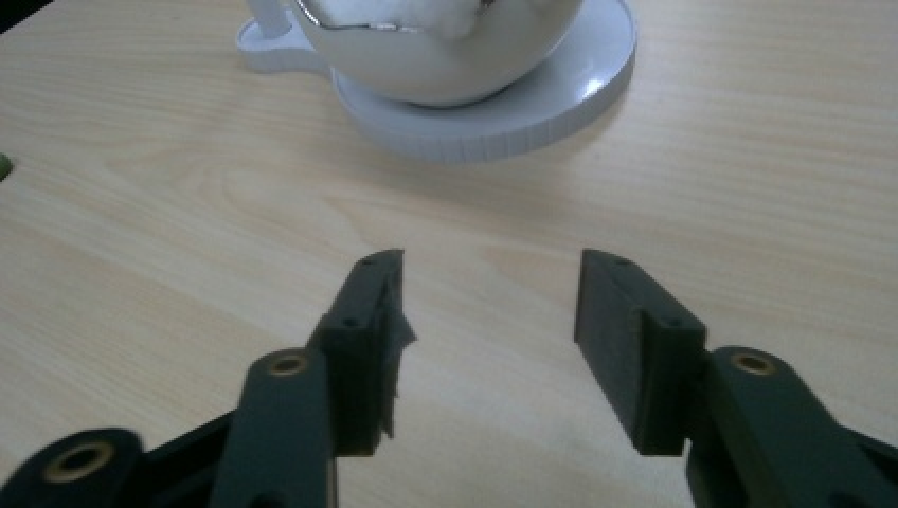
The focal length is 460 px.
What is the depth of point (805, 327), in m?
0.150
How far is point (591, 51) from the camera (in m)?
0.227
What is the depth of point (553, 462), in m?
0.141
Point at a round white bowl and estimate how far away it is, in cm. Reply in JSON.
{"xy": [424, 68], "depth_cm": 18.5}
